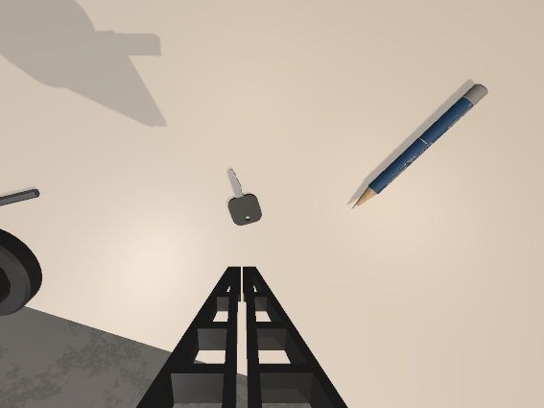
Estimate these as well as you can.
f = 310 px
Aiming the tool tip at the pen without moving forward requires 13 centimeters to the right and 4 centimeters up.
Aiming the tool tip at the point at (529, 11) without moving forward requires 19 centimeters to the right and 13 centimeters up.
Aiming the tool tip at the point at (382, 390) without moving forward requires 16 centimeters to the right and 24 centimeters down.
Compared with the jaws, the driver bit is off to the left.
